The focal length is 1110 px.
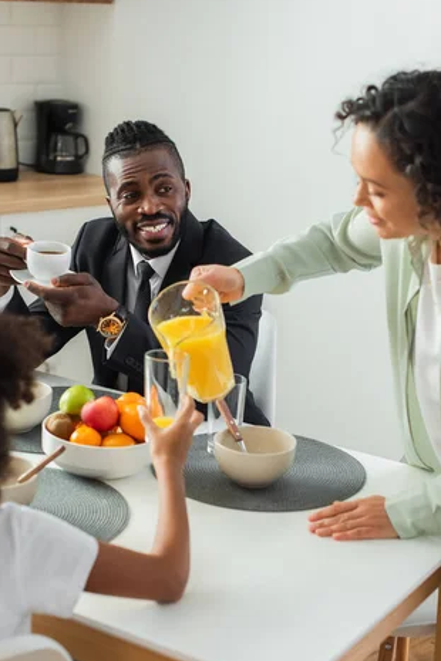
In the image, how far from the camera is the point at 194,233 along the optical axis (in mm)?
2459

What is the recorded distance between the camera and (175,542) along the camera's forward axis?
4.67 ft

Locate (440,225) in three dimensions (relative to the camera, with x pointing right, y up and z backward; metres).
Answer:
(0.32, 0.15, -1.62)

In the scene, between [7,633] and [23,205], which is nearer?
[7,633]

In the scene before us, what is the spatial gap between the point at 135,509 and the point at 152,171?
93 cm

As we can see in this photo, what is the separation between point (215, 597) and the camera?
1419 millimetres

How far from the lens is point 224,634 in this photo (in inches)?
52.4

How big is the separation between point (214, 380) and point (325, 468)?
27 centimetres

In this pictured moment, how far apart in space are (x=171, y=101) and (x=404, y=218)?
2.22m

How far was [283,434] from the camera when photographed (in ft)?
6.06

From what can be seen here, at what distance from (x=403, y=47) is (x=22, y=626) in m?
2.31

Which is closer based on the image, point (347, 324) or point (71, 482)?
point (71, 482)

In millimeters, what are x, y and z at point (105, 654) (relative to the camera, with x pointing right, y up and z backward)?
(-144, -408, -1379)

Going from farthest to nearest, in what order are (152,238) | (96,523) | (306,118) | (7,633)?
(306,118) > (152,238) > (96,523) > (7,633)

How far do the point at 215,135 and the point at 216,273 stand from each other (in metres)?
1.74

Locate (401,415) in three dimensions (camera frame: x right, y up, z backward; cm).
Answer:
(31, -15, -189)

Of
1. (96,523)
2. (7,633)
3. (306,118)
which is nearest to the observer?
(7,633)

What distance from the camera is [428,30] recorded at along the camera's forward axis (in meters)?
3.08

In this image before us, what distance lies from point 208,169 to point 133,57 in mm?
506

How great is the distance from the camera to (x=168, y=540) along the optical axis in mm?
1423

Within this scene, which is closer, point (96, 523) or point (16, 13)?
point (96, 523)

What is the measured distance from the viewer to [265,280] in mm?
2053

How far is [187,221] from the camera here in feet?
8.06
